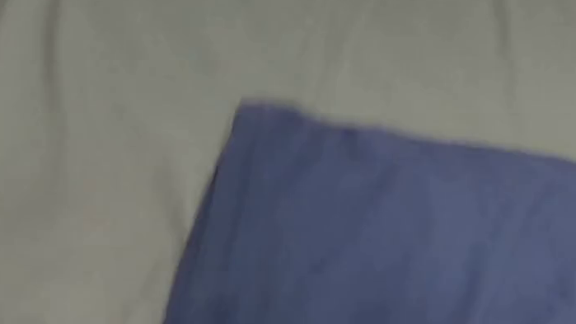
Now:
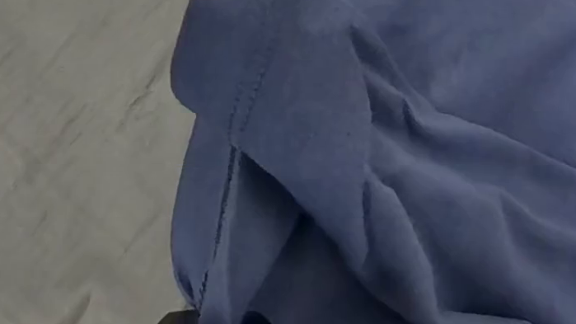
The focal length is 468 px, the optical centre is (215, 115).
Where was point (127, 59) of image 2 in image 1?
out of view
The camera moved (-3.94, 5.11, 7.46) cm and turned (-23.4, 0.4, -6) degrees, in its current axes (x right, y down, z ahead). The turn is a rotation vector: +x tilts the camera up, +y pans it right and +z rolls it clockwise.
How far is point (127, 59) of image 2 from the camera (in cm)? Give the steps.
Same point in image 1: out of view, so can't triangulate
Depth by eye ≈ 17.4 cm
